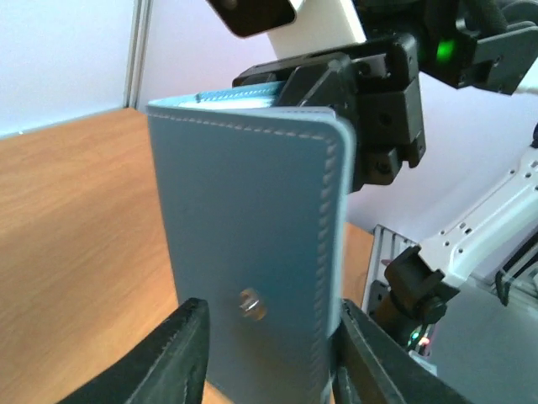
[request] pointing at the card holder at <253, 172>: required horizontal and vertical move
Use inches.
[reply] 0.2 to the left, 1.7 up
